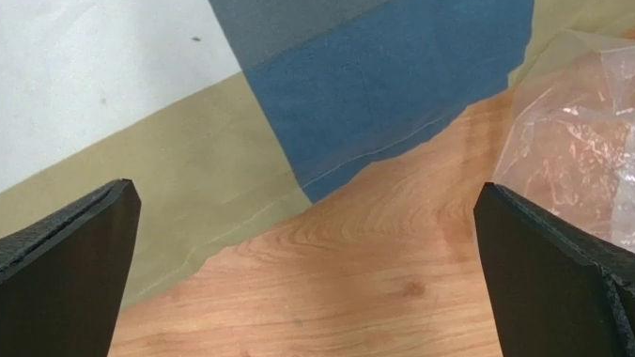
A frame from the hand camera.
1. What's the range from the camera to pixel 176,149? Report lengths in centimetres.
About 30.2 cm.
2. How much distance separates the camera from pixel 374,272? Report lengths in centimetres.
About 45.9 cm from the camera.
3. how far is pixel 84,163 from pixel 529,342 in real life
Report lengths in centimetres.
My estimate is 23.5 cm.
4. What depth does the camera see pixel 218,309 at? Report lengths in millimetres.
About 451 mm from the camera.
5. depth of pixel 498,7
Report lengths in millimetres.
The camera is 325 mm from pixel 498,7.
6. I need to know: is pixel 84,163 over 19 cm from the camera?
yes
